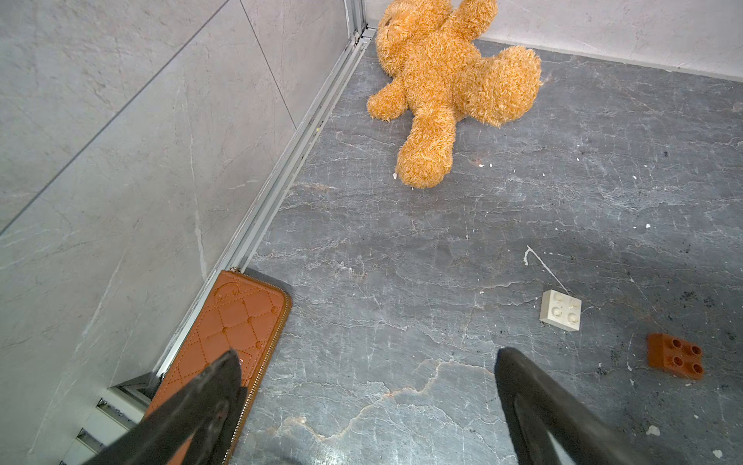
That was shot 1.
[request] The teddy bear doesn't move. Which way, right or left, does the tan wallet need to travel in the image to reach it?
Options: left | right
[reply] right
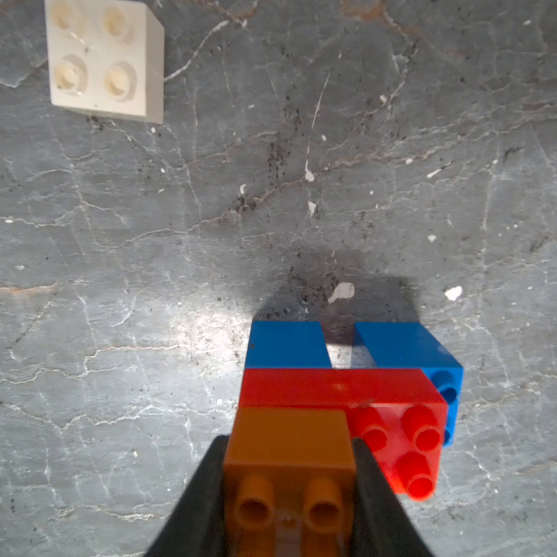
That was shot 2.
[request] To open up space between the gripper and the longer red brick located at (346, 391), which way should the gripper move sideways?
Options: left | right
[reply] left
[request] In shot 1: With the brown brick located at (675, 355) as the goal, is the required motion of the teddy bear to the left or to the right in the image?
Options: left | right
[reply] right
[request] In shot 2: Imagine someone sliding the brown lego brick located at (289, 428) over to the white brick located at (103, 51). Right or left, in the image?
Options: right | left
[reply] left
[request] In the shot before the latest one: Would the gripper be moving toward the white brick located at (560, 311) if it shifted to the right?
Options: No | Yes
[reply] Yes
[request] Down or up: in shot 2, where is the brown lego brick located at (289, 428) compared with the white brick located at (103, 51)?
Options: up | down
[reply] down
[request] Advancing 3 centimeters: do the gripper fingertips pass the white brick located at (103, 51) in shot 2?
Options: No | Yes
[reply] No
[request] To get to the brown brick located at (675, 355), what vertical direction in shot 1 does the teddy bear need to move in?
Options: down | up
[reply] down
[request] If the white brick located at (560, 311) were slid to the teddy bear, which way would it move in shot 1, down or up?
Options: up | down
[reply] up
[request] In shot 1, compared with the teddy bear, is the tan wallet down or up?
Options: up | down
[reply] down
